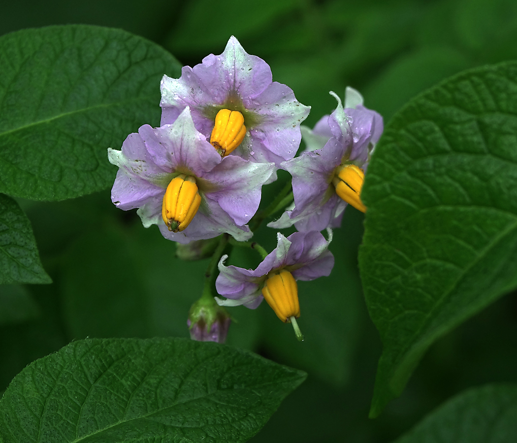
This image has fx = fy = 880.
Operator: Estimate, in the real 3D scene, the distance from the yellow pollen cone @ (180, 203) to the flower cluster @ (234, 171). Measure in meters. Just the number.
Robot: 0.011
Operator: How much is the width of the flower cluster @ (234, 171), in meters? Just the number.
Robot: 0.052
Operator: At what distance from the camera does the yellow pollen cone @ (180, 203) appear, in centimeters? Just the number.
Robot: 14.8
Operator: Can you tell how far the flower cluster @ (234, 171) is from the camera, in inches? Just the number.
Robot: 5.9
